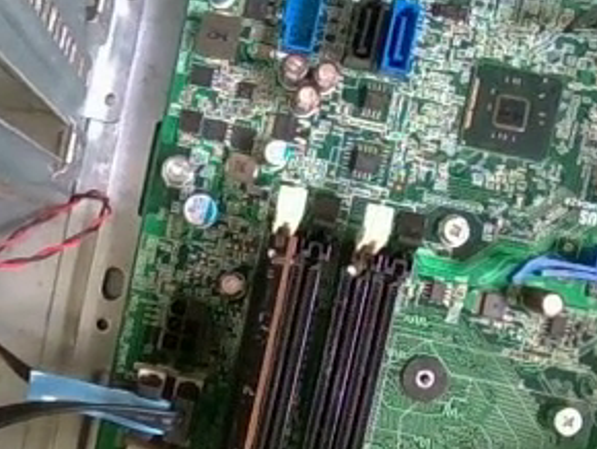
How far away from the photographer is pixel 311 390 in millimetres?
208

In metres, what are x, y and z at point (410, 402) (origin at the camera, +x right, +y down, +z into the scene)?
(0.029, 0.047, 0.216)

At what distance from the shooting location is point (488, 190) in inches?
8.66

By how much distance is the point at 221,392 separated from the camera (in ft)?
0.684

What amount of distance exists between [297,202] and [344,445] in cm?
6.4

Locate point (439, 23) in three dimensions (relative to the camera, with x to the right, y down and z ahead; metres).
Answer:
(0.035, -0.050, 0.219)

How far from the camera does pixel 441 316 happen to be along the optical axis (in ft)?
0.714

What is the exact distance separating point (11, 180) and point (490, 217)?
125 mm

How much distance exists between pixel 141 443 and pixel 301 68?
0.099 meters

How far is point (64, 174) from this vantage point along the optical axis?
0.638ft

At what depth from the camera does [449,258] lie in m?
0.218

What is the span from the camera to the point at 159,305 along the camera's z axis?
0.682 ft

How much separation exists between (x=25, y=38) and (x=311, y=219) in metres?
0.085

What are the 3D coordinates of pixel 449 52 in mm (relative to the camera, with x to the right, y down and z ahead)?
(38, -43, 219)

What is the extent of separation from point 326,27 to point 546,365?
0.104m

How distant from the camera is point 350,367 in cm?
20.8

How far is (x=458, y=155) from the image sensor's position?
8.63 inches

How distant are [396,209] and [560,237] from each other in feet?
0.143
